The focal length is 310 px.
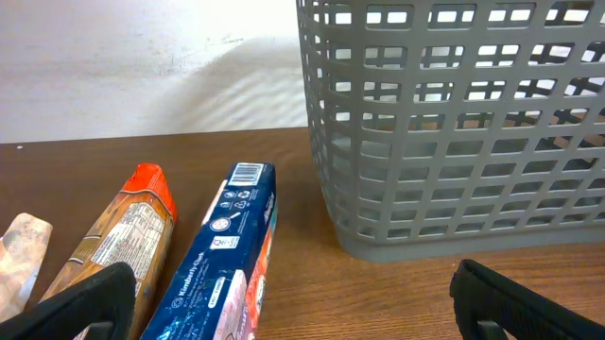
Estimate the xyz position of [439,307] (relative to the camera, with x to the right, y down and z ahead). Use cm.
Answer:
(12.4, 12.4, 27.7)

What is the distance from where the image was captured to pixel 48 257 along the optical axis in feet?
1.105

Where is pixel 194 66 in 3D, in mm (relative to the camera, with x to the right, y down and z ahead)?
(-192, -186, 542)

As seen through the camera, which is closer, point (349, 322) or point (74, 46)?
point (349, 322)

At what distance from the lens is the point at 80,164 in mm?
510

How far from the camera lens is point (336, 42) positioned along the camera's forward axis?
190mm

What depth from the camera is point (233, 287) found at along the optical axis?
0.217m

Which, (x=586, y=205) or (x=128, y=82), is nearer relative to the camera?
(x=586, y=205)

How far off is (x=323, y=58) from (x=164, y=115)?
475 millimetres

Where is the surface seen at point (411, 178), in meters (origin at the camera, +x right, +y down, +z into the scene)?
(0.092, 0.007, 0.259)

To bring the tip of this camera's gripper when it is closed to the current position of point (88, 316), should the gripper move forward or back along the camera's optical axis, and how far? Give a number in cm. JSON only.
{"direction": "back", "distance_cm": 2.8}

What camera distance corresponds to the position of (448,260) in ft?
1.064

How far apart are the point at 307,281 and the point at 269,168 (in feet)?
0.421

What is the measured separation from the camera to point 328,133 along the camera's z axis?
0.818 ft

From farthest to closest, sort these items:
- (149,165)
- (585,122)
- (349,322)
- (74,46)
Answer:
1. (74,46)
2. (149,165)
3. (349,322)
4. (585,122)

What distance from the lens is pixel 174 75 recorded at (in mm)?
546

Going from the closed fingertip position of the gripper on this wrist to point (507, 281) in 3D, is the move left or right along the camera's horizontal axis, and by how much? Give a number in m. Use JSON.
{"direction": "right", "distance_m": 0.053}

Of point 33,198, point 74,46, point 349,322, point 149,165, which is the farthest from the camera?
point 74,46

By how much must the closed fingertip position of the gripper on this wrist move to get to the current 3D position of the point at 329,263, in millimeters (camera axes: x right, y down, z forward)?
(29, 64, 229)

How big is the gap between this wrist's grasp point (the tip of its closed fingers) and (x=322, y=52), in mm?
155

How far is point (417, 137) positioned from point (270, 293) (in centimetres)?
19.6

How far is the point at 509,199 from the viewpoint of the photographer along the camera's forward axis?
272 millimetres

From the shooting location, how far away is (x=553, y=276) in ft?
0.988

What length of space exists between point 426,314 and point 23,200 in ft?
1.749

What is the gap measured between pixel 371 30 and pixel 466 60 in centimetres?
6.3

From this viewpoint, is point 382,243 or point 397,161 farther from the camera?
point 382,243

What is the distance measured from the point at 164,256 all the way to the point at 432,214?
0.278 metres
